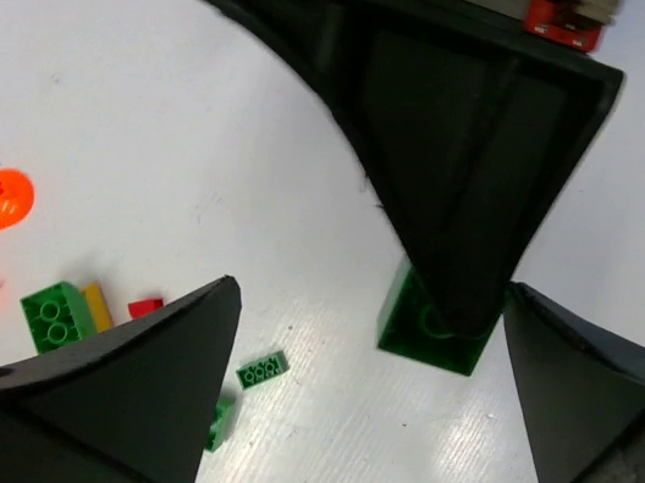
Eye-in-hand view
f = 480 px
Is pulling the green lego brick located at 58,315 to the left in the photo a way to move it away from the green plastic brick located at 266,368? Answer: Yes
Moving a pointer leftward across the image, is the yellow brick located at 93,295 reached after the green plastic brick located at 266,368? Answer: Yes
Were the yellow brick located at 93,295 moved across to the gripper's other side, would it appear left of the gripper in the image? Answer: No
